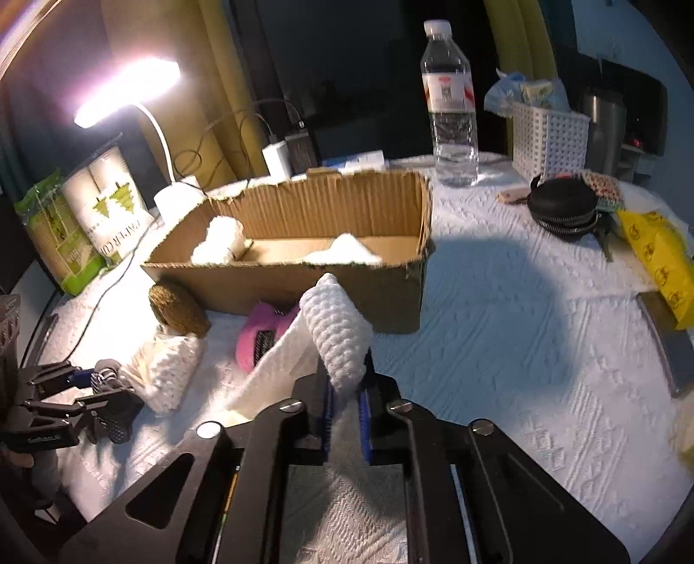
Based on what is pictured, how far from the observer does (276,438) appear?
0.203 ft

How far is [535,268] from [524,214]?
9.4cm

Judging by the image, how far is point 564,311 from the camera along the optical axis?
15.2cm

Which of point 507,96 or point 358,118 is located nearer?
point 507,96

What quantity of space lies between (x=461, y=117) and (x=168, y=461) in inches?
14.47

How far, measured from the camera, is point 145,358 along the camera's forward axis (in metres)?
0.17

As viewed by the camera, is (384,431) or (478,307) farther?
(478,307)

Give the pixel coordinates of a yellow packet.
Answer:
(659, 256)

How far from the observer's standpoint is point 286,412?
2.89 inches

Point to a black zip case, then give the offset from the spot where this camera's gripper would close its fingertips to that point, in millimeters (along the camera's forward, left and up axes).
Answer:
(564,208), offset (55, -211, 108)

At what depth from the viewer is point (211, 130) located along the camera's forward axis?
50.1 centimetres

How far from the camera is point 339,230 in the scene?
272 mm

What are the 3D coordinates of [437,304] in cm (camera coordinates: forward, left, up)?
(19.2, -7.0, -1.5)

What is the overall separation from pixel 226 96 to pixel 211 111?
0.05m

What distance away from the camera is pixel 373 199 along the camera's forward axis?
9.44 inches

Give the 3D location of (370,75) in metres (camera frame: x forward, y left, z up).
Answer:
(0.601, -0.078, 0.604)

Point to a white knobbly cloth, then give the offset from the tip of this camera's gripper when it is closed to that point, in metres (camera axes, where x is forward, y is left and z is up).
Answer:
(336,330), offset (-0.026, 0.004, 0.018)

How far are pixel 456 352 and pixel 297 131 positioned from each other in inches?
14.26

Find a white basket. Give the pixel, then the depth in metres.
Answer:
(549, 139), 0.229 metres

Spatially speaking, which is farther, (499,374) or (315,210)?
(315,210)

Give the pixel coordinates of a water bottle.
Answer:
[451, 109]

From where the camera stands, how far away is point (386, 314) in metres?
0.16
